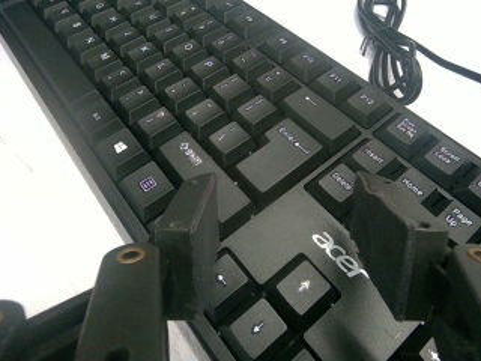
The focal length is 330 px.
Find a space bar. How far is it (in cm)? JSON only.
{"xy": [63, 74], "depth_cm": 16.7}
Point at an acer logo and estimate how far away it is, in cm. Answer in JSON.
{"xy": [346, 262], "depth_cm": 11.3}
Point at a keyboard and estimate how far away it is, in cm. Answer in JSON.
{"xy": [187, 91], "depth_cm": 15.4}
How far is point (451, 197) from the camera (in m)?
0.12
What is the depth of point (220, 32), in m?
0.18
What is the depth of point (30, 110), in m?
0.18
